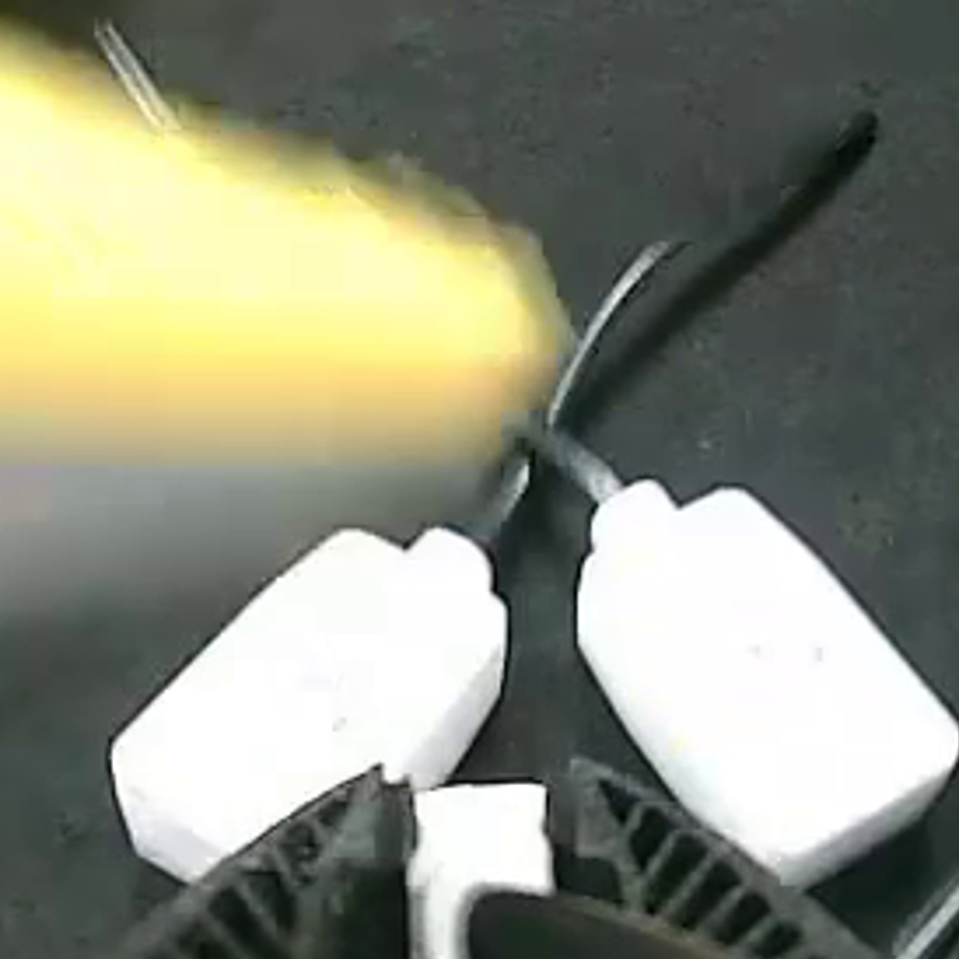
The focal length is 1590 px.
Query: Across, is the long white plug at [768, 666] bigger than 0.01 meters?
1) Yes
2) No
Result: 1
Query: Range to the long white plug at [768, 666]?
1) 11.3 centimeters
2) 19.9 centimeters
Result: 2
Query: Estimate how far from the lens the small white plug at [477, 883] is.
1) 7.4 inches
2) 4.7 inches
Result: 2
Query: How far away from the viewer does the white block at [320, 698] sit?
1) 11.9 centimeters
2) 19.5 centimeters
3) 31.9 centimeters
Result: 2
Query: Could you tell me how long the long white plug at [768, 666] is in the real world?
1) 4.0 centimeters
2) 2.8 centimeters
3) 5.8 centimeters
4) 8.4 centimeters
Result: 3
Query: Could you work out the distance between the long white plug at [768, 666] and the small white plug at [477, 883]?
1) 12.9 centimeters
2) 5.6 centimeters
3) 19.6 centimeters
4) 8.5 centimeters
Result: 4
